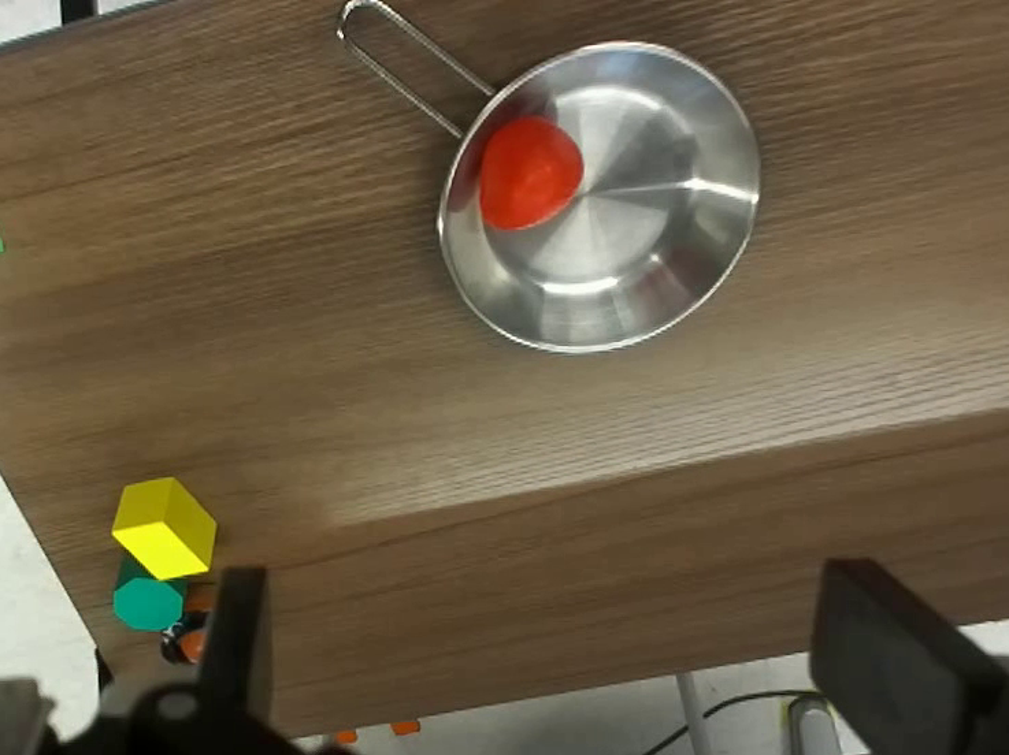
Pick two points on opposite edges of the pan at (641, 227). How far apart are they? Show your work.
True span ≈ 12.5 cm
Edges: (513, 341), (558, 54)
Span in pixels = √((558 - 513)² + (341 - 54)²) = 291 px
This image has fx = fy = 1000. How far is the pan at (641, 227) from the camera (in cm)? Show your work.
Distance from the camera = focal length · true span / span in pixels = 1000 · 12.5 / 291 = 43.0 cm
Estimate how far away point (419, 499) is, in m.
0.544
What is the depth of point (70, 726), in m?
1.667
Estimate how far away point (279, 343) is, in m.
0.489
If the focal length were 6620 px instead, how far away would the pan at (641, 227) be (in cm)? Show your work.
Distance from the camera = focal length · true span / span in pixels = 6620 · 12.5 / 291 = 284.4 cm
